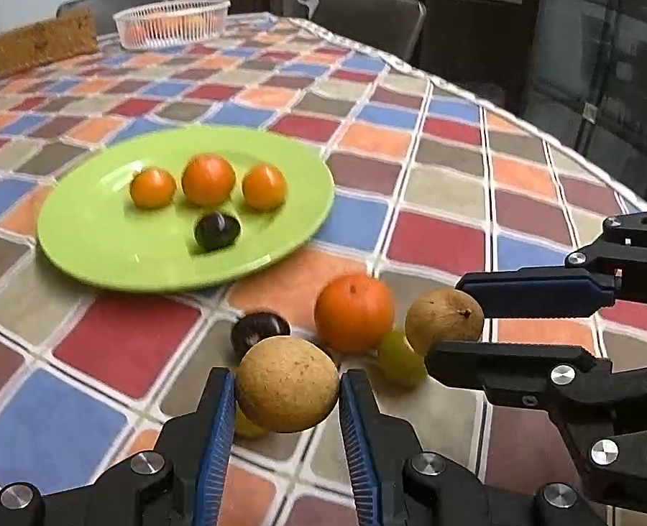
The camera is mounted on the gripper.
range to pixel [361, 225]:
0.309 m
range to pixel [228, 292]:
0.251 m
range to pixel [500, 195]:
0.360 m
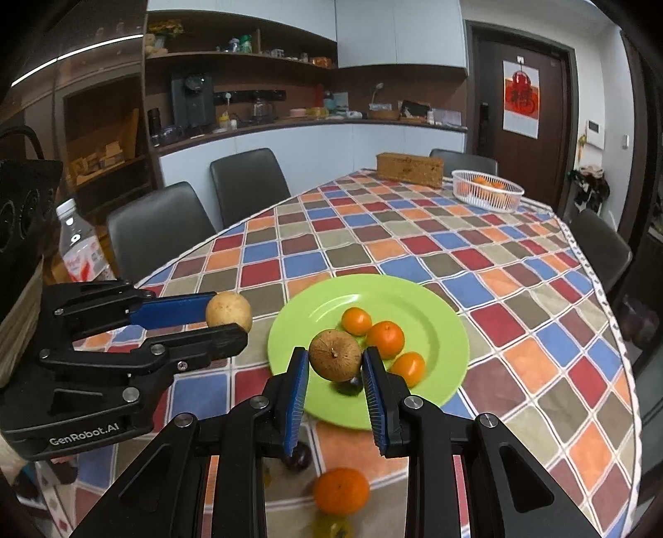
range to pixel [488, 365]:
0.239 m
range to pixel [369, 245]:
0.466 m
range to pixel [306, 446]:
0.173 m
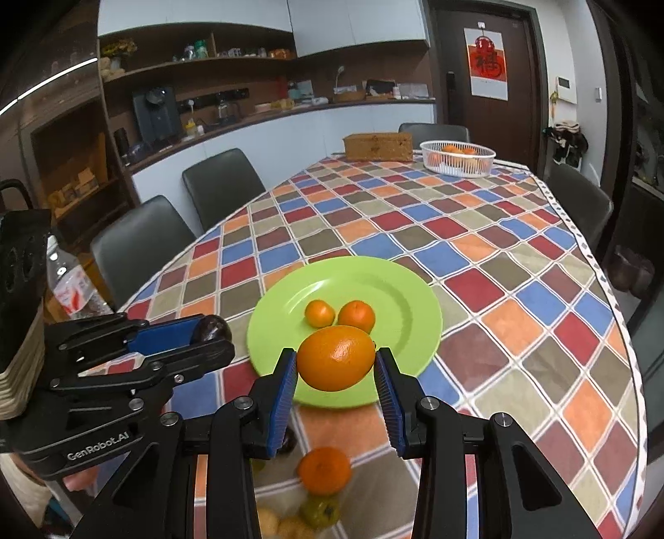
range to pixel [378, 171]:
0.750 m
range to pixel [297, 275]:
0.347 m
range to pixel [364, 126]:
1.670 m
